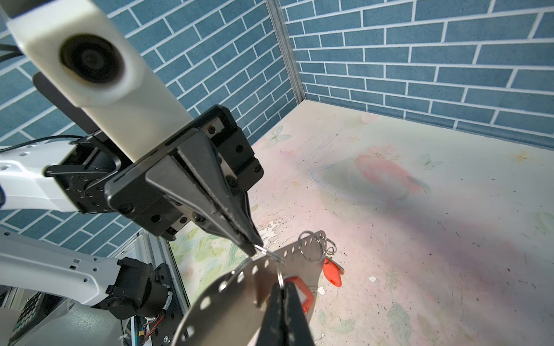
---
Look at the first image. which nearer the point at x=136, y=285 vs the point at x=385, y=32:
point at x=136, y=285
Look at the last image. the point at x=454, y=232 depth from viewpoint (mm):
349
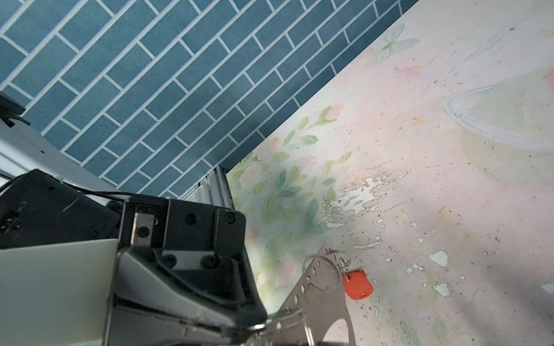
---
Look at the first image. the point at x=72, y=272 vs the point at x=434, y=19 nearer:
point at x=72, y=272
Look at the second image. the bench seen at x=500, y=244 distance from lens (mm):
255
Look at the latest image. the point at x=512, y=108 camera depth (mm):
337
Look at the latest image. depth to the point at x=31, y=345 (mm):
125
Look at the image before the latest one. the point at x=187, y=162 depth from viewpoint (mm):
116
